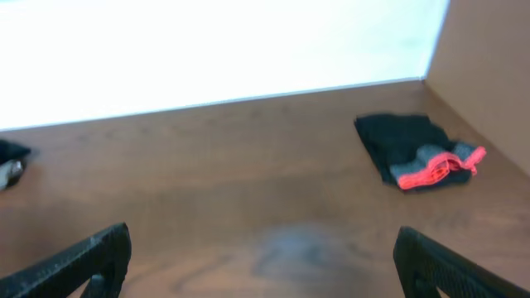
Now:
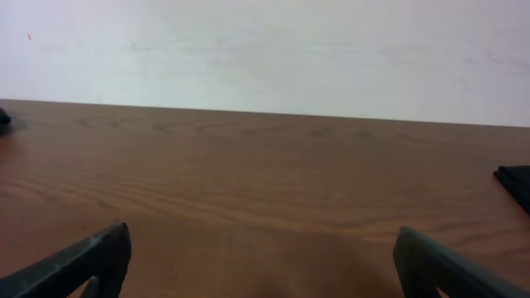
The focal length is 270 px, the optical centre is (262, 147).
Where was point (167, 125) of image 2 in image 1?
[150, 128]
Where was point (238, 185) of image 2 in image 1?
[212, 161]
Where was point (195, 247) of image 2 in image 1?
[199, 200]
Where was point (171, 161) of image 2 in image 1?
[165, 155]
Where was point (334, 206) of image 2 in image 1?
[268, 161]
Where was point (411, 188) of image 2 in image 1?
[309, 141]
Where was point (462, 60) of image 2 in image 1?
[336, 50]
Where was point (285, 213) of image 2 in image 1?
[242, 172]
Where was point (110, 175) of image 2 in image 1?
[130, 173]
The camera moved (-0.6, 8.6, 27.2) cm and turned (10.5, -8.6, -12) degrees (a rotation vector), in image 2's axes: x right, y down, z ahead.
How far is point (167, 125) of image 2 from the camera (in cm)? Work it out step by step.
Match in image 1: (150, 128)
Lens distortion: small
Without the rotation = (150, 128) rotated by (-10.5, 8.6, 12) degrees = (196, 159)
Shift in y = 159 - 125 = 34 px
Pixels from centre = 159 - 147 = 12 px
Depth = (focal length × move down - pixels from centre × move ahead) / shift = (270 × 8.6 - 12 × 27.2) / 34 = (2322 - 326.4) / 34 = 1995.6 / 34 = 58.7 cm
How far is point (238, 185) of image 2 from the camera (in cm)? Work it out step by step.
Match in image 1: (212, 161)
Lens distortion: small
Without the rotation = (212, 161) rotated by (-10.5, 8.6, 12) degrees = (245, 204)
Shift in y = 204 - 185 = 19 px
Pixels from centre = 204 - 147 = 57 px
Depth = (focal length × move down - pixels from centre × move ahead) / shift = (270 × 8.6 - 57 × 27.2) / 19 = (2322 - 1550.4) / 19 = 771.6 / 19 = 40.6 cm
